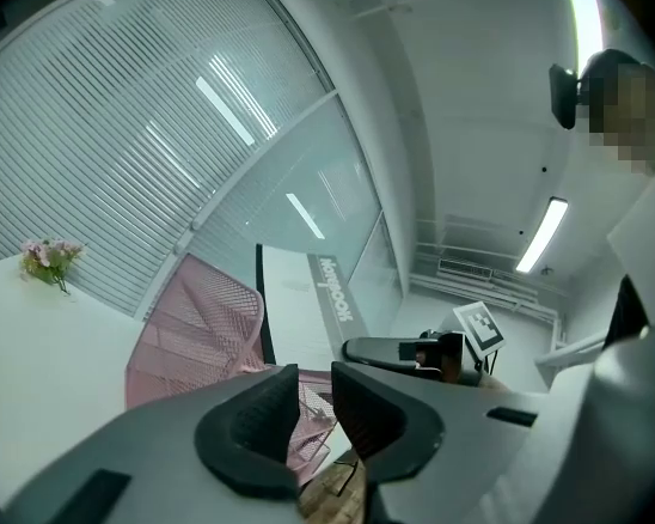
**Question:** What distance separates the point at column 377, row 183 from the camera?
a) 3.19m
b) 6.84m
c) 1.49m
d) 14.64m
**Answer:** c

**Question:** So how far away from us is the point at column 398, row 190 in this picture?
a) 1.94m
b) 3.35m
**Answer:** a

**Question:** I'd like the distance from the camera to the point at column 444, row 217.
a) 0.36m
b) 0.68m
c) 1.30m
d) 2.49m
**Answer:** d

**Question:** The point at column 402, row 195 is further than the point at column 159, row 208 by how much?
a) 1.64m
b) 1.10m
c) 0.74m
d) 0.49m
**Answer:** a

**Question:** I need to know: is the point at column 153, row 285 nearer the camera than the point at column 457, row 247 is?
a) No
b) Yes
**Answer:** b

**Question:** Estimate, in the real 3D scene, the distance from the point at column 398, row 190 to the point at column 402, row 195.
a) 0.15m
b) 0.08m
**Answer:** a

